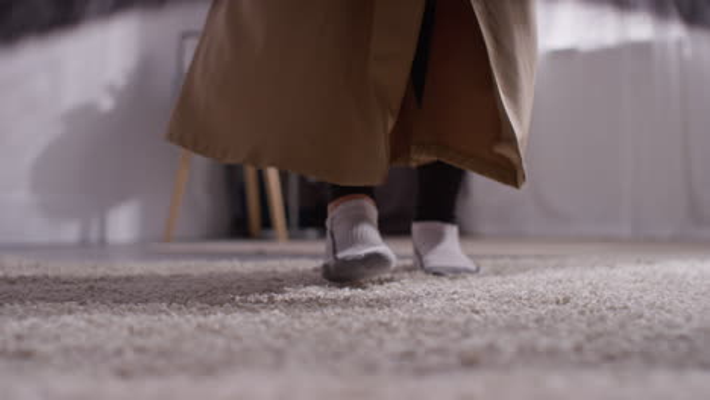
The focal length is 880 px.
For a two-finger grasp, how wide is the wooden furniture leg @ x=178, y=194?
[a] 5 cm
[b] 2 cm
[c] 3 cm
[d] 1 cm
c
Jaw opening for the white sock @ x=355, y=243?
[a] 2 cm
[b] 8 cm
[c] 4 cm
b
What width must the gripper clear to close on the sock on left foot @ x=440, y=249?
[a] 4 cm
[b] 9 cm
b
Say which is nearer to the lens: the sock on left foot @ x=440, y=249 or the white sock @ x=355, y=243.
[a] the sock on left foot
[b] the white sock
b
